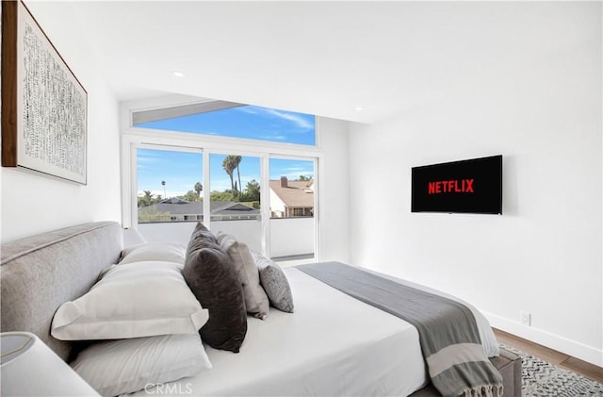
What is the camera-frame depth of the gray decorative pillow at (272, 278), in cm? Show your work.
Edge pixels: (257, 252), (283, 312)
True span across the line of sight ≈ 37.5 cm
Apparent span = sqrt((283 - 257)^2 + (312 - 252)^2) = 65 px
Focal length ≈ 270 px
Distance = focal length * true span / apparent span = 270 * 37.5 / 65 = 155.8 cm
